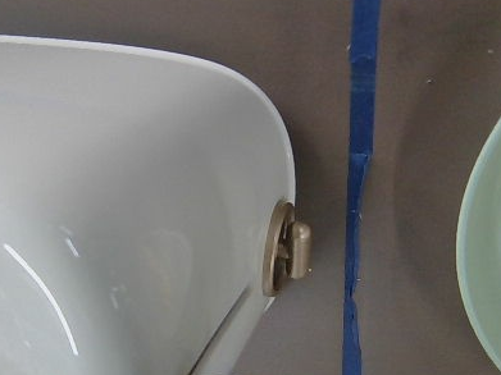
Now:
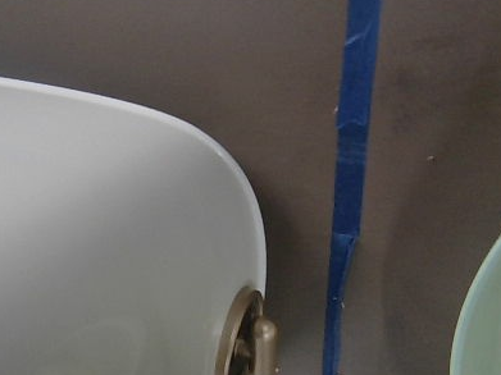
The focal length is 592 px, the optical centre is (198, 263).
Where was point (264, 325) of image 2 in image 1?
[300, 228]
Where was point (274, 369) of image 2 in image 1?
[308, 269]
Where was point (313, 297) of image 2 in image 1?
[334, 212]
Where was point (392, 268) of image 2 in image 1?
[401, 179]
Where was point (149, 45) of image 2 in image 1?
[185, 4]
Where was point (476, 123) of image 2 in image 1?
[464, 49]
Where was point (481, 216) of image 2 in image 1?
[472, 127]
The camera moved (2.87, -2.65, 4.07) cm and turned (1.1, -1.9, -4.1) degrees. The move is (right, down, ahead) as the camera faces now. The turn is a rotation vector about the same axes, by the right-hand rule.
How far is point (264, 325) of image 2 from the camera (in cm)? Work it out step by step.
In image 1: (300, 228)
Lens distortion: small
Corrected for the turn = (300, 228) rotated by (-1.1, 1.9, 4.1) degrees = (322, 247)
Disparity in y = 247 - 325 = -78 px
Pixels from centre = 247 - 263 = -16 px
Depth = (focal length * move down - pixels from centre * move ahead) / disparity = (592 * (-2.65) - (-16) * 4.07) / (-78) = (-1568.8 - (-65.12)) / (-78) = -1503.68 / (-78) = 19.3 cm
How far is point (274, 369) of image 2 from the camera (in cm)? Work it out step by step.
In image 1: (308, 269)
Lens distortion: small
Corrected for the turn = (308, 269) rotated by (-1.1, 1.9, 4.1) degrees = (327, 289)
Disparity in y = 289 - 369 = -80 px
Pixels from centre = 289 - 263 = 26 px
Depth = (focal length * move down - pixels from centre * move ahead) / disparity = (592 * (-2.65) - 26 * 4.07) / (-80) = (-1568.8 - 105.82) / (-80) = -1674.62 / (-80) = 20.9 cm
